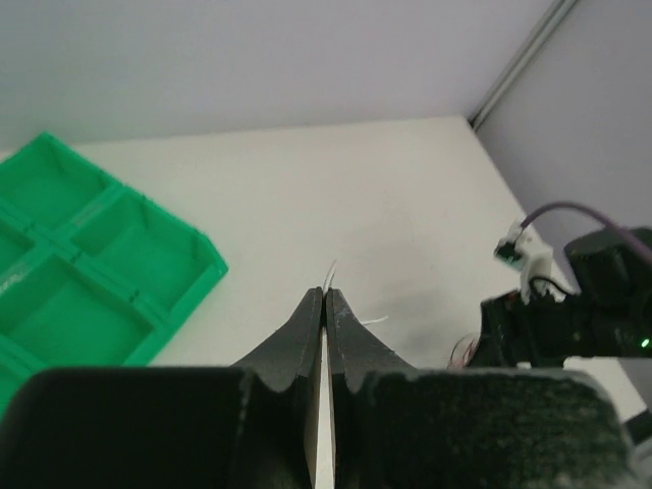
(1) Which is closest to the camera between the spot at [394, 97] and the spot at [321, 226]?
Solution: the spot at [321, 226]
(2) For this photo, is the spot at [513, 448] or the spot at [169, 343] closer to the camera?
Solution: the spot at [513, 448]
(3) Hey, which is nearer the camera, the spot at [233, 310] or the spot at [256, 355]?
Solution: the spot at [256, 355]
(4) I need the actual distance from the spot at [513, 448] to the spot at [169, 343], not the on-screen one.
Solution: approx. 22.6 in
(5) At what distance from the camera does the spot at [598, 34] appear?
Solution: approx. 27.7 in
